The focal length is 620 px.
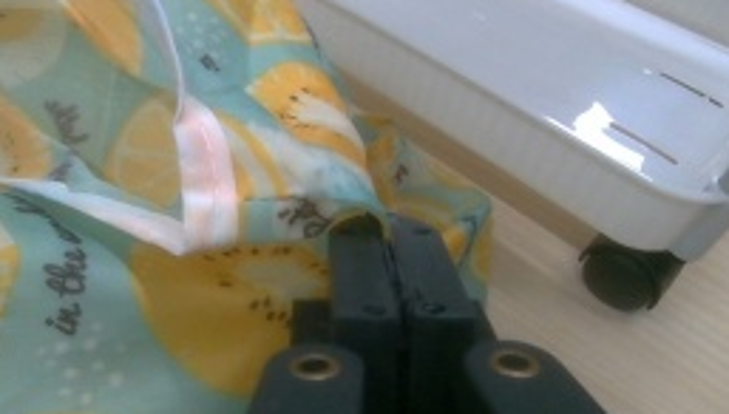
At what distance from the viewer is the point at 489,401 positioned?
0.214 ft

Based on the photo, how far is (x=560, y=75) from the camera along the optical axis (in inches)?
13.51

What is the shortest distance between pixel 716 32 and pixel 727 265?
15.2 cm

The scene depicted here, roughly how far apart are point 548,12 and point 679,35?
0.256ft

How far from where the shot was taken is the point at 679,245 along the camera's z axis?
0.819 ft

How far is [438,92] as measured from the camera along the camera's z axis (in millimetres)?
276

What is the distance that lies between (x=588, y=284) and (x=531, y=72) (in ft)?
0.41

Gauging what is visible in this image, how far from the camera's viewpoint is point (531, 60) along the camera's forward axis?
1.149 ft

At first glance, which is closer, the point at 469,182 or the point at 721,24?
the point at 469,182

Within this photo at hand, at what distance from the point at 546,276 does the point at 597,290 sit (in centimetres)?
2.3

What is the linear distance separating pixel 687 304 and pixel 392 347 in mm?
258

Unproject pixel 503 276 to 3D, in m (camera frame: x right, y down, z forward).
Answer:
(0.063, 0.032, 0.287)

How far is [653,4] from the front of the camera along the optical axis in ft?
1.30

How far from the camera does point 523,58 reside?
0.35m

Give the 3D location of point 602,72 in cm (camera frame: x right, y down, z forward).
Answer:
(13.0, -7.4, 35.0)

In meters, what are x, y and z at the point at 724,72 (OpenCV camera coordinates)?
(0.203, -0.076, 0.363)

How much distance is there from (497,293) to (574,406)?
22.0 centimetres

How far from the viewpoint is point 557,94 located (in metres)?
0.33

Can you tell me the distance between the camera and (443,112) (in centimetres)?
27.9
